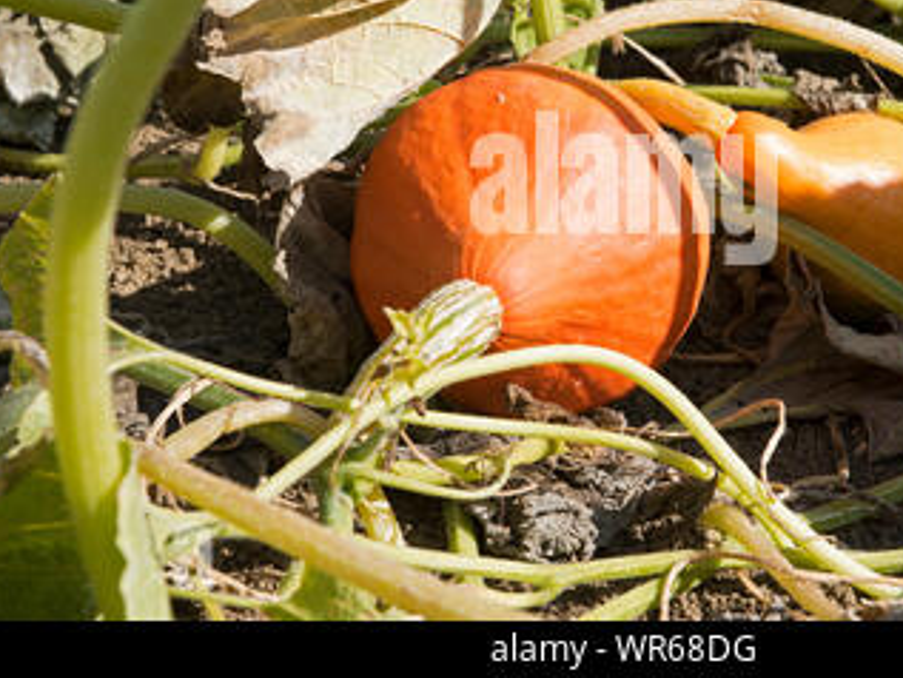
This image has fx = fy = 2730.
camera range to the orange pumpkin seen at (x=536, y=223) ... 5 ft.
